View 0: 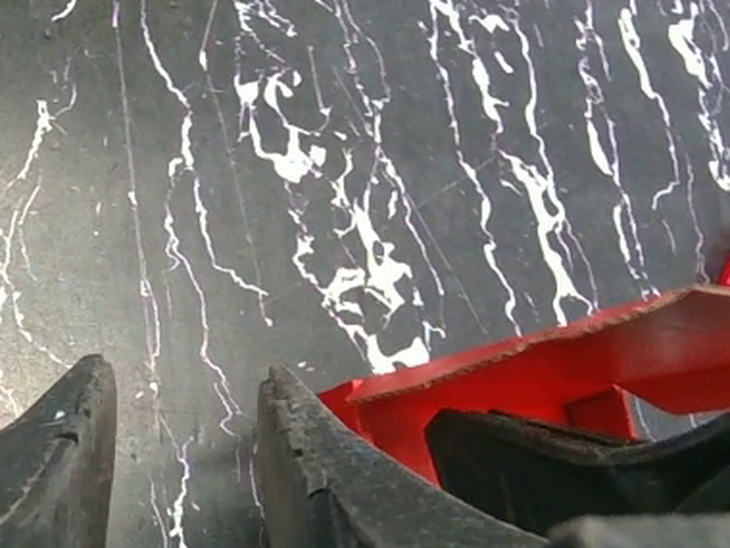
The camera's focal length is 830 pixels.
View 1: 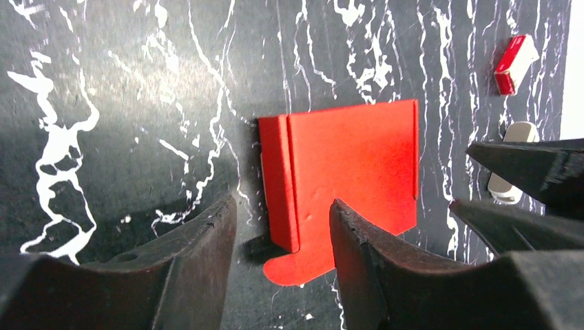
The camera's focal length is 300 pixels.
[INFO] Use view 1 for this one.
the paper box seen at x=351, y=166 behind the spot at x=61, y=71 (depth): 7 centimeters
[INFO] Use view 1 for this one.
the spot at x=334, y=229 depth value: 13 centimeters
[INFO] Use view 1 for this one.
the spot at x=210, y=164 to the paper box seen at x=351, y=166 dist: 9 centimeters
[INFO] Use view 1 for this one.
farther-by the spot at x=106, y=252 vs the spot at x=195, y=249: 6 centimeters
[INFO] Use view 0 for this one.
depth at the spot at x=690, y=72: 50 centimeters
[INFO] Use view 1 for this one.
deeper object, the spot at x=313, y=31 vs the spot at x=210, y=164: the spot at x=313, y=31
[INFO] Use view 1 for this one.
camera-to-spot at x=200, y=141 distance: 16 centimeters
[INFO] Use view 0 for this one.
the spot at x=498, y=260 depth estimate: 35 centimeters
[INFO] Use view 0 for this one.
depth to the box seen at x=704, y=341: 24 centimeters
